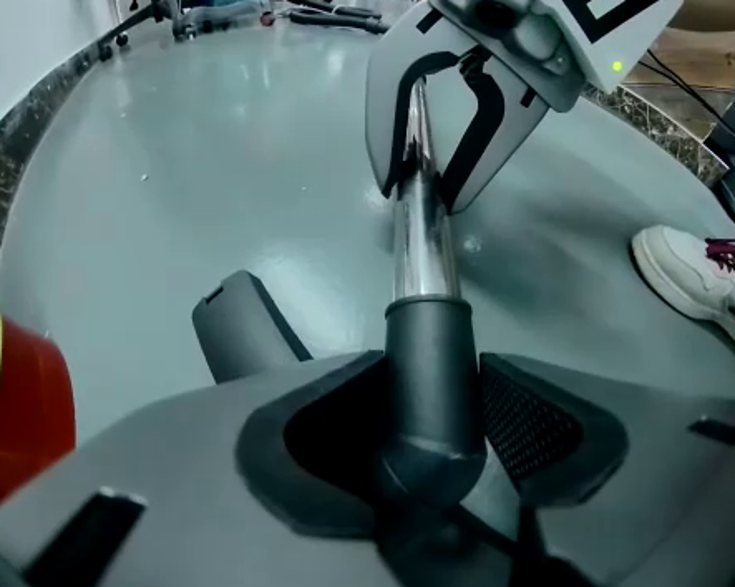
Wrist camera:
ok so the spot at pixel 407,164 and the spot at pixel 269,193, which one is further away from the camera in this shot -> the spot at pixel 269,193
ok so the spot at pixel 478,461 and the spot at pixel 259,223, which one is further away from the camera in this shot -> the spot at pixel 259,223
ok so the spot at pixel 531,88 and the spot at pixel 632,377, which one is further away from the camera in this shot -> the spot at pixel 632,377
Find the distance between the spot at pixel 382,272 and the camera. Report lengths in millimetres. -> 181 millimeters
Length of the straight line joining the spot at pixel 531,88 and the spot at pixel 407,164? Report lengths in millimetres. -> 91 millimeters
